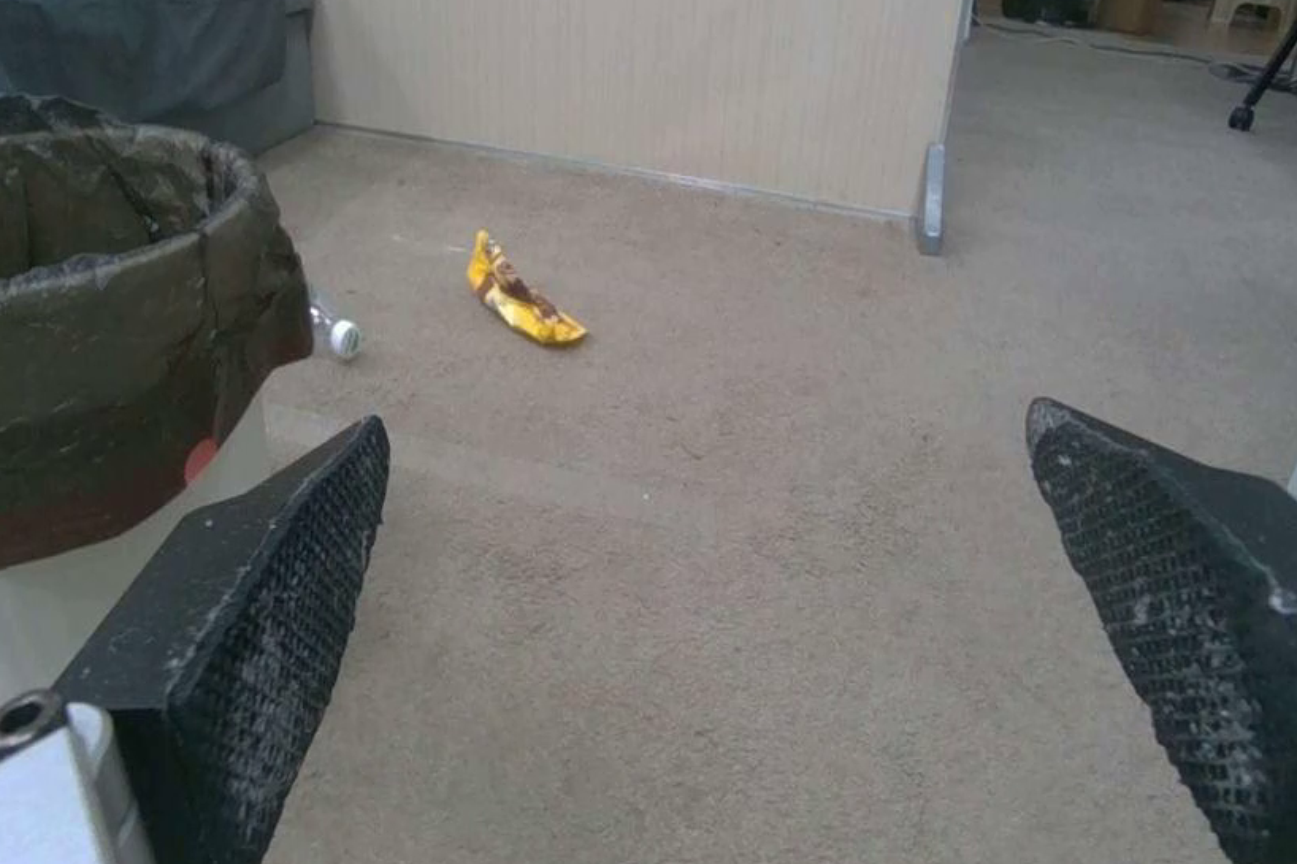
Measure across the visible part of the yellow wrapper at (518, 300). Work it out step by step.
Real size: about 17.5 cm
Edge pixels: (472, 255), (563, 344)
Size in pixels = sqrt((563 - 472)^2 + (344 - 255)^2) = 127 px
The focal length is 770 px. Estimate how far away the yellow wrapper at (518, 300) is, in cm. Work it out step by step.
Depth = focal length * real size / size in pixels = 770 * 17.5 / 127 = 106.1 cm
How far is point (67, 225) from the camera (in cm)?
55.0
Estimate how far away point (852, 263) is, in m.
1.277
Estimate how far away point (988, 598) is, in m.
0.709
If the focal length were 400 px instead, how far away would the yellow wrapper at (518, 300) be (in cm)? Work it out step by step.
Depth = focal length * real size / size in pixels = 400 * 17.5 / 127 = 55.1 cm
